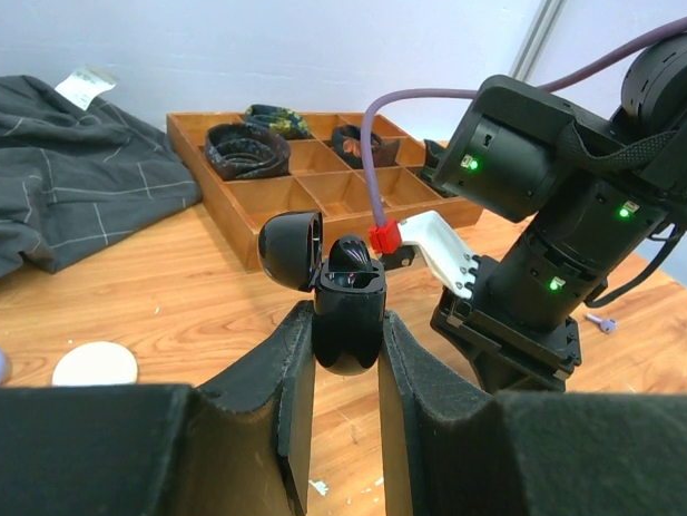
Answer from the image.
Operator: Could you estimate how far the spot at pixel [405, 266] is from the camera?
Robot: Roughly 30.5cm
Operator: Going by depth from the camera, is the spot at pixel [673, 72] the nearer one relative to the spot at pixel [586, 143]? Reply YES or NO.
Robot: YES
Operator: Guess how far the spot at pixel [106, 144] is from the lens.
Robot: Roughly 45.3cm
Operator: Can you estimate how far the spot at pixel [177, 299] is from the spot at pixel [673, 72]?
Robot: Roughly 36.3cm
